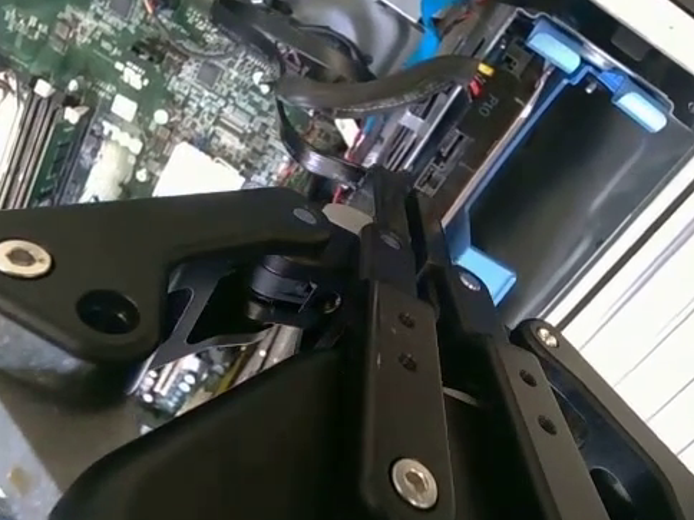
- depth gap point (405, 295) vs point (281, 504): 3.4 centimetres.
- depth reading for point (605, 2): 14.3 centimetres.
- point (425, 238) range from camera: 13.7 centimetres.
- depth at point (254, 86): 31.8 centimetres.
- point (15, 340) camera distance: 6.7 centimetres.
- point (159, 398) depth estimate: 41.9 centimetres.
